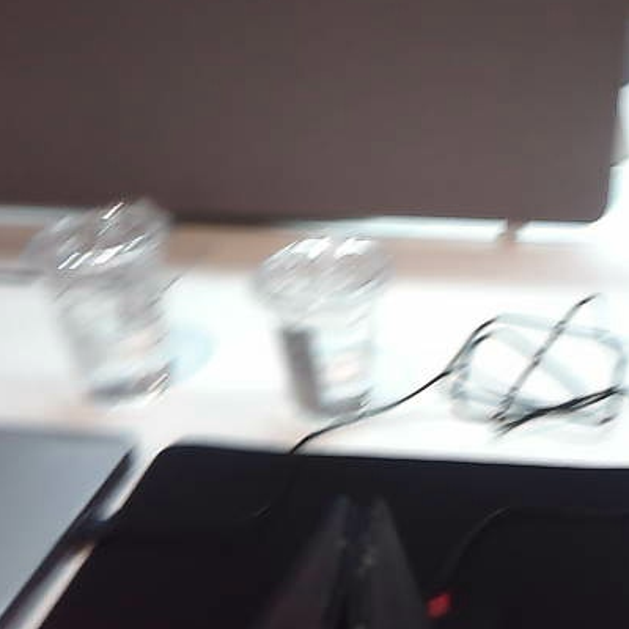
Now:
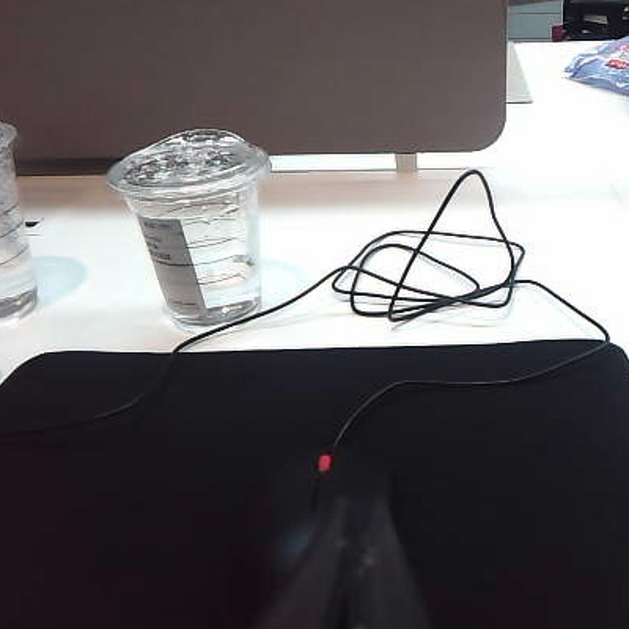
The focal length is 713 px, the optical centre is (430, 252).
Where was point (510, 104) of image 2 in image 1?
[616, 167]
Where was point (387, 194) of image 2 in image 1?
[493, 268]
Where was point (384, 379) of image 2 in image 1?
[491, 501]
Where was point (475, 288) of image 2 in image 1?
[578, 394]
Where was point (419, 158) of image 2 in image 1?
[525, 228]
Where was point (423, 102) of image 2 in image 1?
[532, 179]
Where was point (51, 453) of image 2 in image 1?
[190, 556]
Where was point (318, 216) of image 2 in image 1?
[426, 292]
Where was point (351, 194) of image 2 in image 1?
[457, 266]
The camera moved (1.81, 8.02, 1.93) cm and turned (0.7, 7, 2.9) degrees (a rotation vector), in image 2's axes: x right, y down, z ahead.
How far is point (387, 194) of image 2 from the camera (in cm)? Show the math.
Match in image 1: (493, 268)
Lens distortion: small
Corrected for the turn = (493, 268) rotated by (-0.7, -7, -2.9) degrees = (407, 276)
Parallax in y = 276 - 194 = 82 px
Pixels from centre = 276 - 252 = 24 px
Depth = (focal length × move down - pixels from centre × move ahead) / parallax = (713 × 8.02 - 24 × 1.93) / 82 = (5718.26 - 46.32) / 82 = 5671.94 / 82 = 69.2 cm
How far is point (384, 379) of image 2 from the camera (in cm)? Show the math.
Match in image 1: (491, 501)
Lens distortion: small
Corrected for the turn = (491, 501) rotated by (-0.7, -7, -2.9) degrees = (417, 509)
Parallax in y = 509 - 379 = 130 px
Pixels from centre = 509 - 252 = 257 px
Depth = (focal length × move down - pixels from centre × move ahead) / parallax = (713 × 8.02 - 257 × 1.93) / 130 = (5718.26 - 496.01) / 130 = 5222.25 / 130 = 40.2 cm
